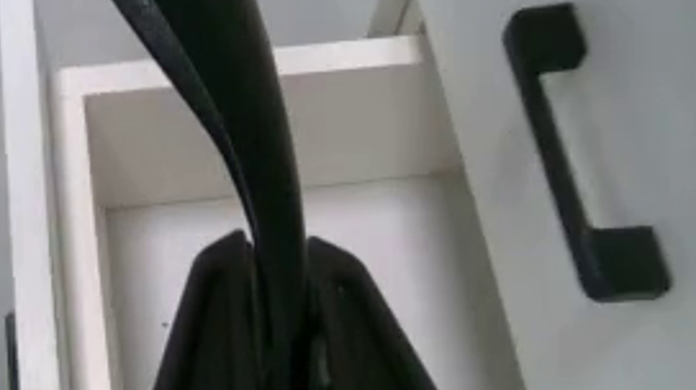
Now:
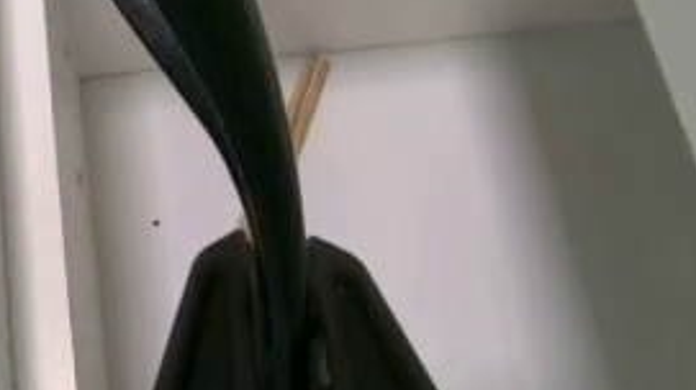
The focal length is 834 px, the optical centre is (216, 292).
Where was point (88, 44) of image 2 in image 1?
[113, 183]
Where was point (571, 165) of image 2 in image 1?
[477, 279]
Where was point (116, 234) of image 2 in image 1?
[134, 333]
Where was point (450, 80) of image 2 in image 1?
[388, 211]
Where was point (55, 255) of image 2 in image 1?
[101, 378]
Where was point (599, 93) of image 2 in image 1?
hidden
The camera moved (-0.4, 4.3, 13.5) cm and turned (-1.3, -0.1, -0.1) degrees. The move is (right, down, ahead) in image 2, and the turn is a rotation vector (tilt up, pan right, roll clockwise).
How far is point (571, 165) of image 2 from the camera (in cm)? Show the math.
Same point in image 1: (477, 279)
Lens distortion: small
Without the rotation = (477, 279) rotated by (1.3, 0.1, 0.1) degrees = (479, 261)
Parallax in y = 261 - 165 = 96 px
Pixels from centre = 261 - 292 = -31 px
Depth = (focal length * move down - pixels from centre * move ahead) / parallax = (834 * 4.3 - (-31) * 13.5) / 96 = (3586.2 - (-418.5)) / 96 = 4004.7 / 96 = 41.7 cm
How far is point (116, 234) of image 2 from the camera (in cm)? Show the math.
Same point in image 1: (134, 333)
Lens distortion: small
Without the rotation = (134, 333) rotated by (1.3, 0.1, 0.1) degrees = (135, 314)
Parallax in y = 314 - 234 = 80 px
Pixels from centre = 314 - 292 = 22 px
Depth = (focal length * move down - pixels from centre * move ahead) / parallax = (834 * 4.3 - 22 * 13.5) / 80 = (3586.2 - 297) / 80 = 3289.2 / 80 = 41.1 cm
